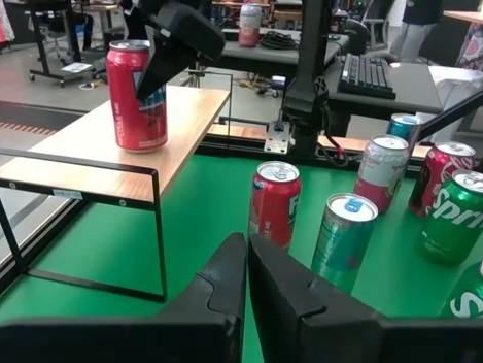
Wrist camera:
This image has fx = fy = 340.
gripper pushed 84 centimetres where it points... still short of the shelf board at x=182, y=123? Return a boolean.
false

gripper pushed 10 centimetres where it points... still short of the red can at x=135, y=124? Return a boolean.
true

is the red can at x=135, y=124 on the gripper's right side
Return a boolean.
false

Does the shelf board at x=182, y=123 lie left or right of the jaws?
left

